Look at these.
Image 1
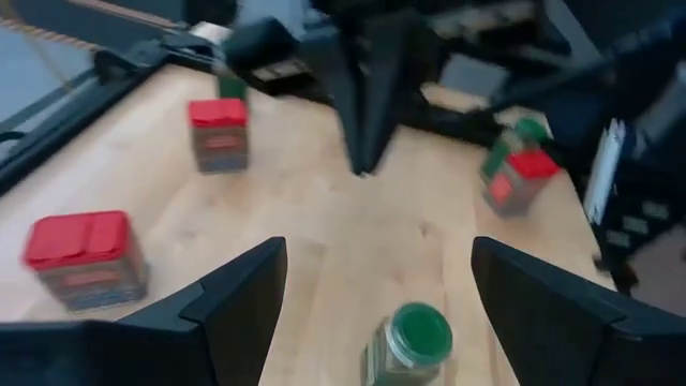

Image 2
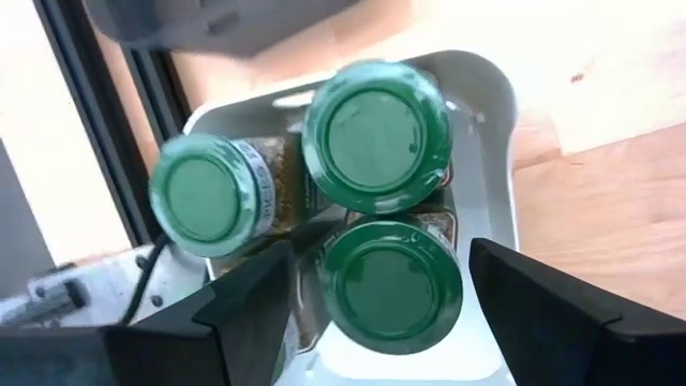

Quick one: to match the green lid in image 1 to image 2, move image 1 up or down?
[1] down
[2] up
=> 2
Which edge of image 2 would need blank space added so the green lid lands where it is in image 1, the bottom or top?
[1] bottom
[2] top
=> 2
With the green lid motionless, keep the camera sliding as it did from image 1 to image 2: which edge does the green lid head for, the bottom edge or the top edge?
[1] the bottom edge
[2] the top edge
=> 2
